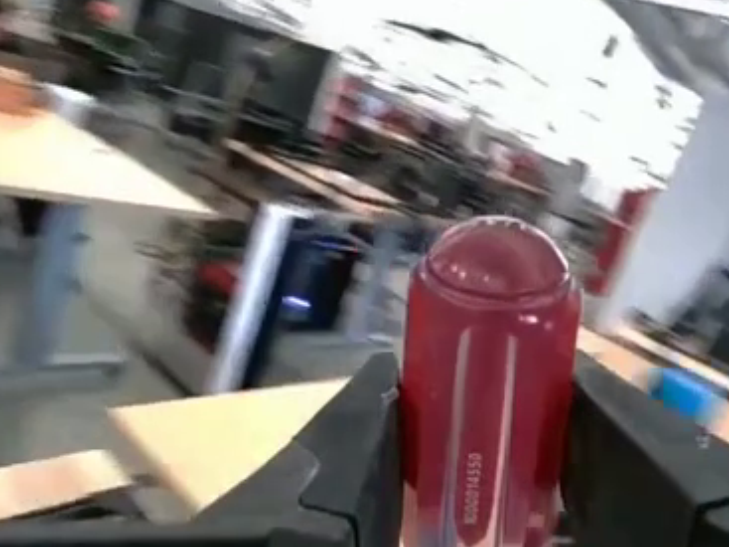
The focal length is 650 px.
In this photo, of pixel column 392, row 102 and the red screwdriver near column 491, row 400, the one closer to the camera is the red screwdriver near column 491, row 400.
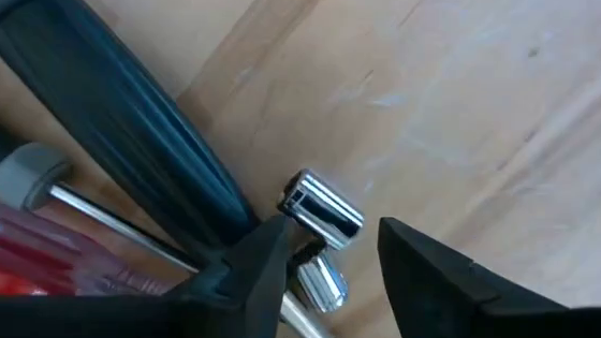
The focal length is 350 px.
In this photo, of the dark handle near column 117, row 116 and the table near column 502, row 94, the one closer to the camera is the dark handle.
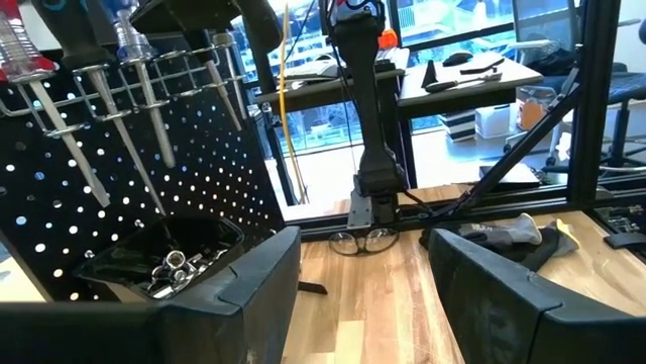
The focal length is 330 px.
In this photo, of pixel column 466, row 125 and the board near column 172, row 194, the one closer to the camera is the board near column 172, row 194.
